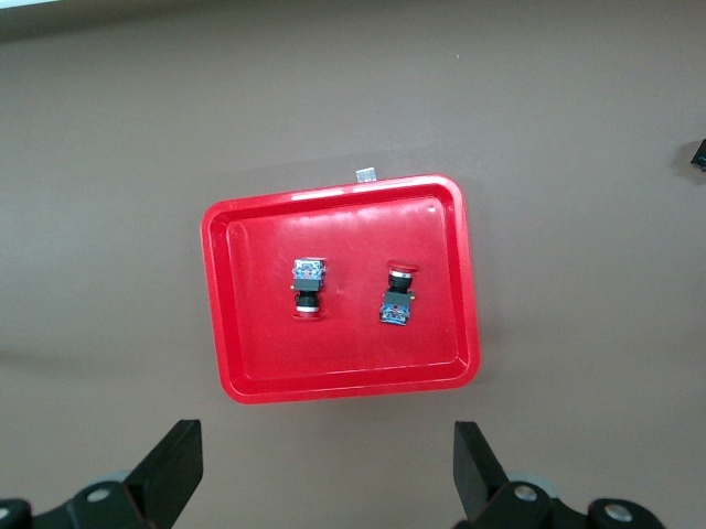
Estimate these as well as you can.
(1) Depth estimate for the red tray located at 342,358, please. (Unit: centimeters)
Solution: I'd estimate 57.9 cm.
(2) Depth estimate for the spot at pixel 410,391, please. (Unit: centimeters)
Solution: I'd estimate 54.6 cm.
(3) Depth estimate for the spot at pixel 88,385, please. (Unit: centimeters)
Solution: I'd estimate 62.2 cm.
(4) Depth estimate for the spot at pixel 417,47, please. (Unit: centimeters)
Solution: I'd estimate 53.4 cm.
(5) Depth estimate for the spot at pixel 586,351, please. (Unit: centimeters)
Solution: I'd estimate 55.0 cm.
(6) Depth estimate for the spot at pixel 194,485, please. (Unit: centimeters)
Solution: I'd estimate 14.6 cm.
